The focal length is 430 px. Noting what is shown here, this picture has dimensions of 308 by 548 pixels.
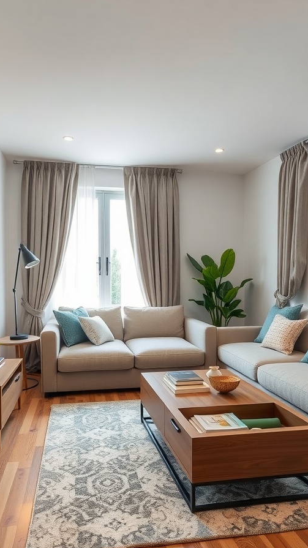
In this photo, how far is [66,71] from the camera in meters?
2.91

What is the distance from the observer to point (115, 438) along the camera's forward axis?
2988 mm

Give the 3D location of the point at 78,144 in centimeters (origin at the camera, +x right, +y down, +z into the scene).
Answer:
(-78, -133, 452)

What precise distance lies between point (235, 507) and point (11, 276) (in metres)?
3.85

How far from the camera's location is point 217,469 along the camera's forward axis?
1980 mm

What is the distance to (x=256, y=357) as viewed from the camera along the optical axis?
142 inches

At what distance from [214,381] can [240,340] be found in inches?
73.4

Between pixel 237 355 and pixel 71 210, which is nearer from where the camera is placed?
pixel 237 355

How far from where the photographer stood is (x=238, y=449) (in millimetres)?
2001

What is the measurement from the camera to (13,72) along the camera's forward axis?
2.93 meters

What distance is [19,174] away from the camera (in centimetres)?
513

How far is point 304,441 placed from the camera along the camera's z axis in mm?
2061

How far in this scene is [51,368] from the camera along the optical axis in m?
4.01

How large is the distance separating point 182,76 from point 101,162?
2.41 m

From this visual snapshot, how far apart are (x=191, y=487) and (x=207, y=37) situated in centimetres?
238

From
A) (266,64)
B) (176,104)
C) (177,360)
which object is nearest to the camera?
(266,64)

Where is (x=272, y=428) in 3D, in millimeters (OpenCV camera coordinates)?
(617, 802, 2223)

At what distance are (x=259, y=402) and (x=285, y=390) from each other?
49cm

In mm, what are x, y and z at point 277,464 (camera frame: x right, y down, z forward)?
(590, 908, 2034)

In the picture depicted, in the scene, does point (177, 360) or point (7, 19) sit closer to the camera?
point (7, 19)

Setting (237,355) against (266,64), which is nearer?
(266,64)

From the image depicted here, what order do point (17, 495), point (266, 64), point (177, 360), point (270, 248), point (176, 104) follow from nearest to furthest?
point (17, 495), point (266, 64), point (176, 104), point (177, 360), point (270, 248)

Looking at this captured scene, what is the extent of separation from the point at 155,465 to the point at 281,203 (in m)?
3.04
